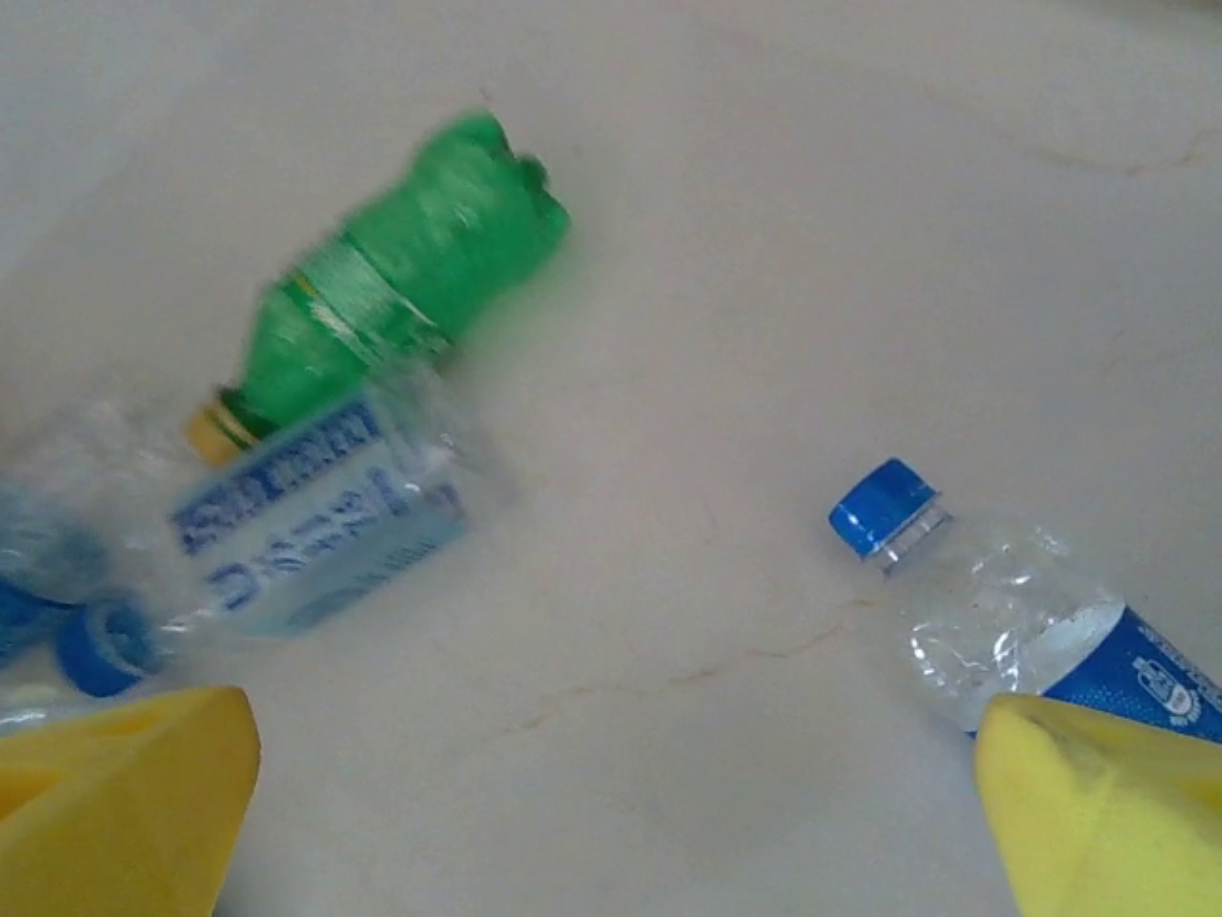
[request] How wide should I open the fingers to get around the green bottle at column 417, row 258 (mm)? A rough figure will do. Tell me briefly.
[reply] The green bottle at column 417, row 258: about 49 millimetres.
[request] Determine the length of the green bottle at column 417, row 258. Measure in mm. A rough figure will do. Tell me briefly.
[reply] 158 millimetres or so.
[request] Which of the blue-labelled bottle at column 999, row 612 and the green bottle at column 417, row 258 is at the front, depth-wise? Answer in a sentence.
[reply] Pretty sure it's the blue-labelled bottle.
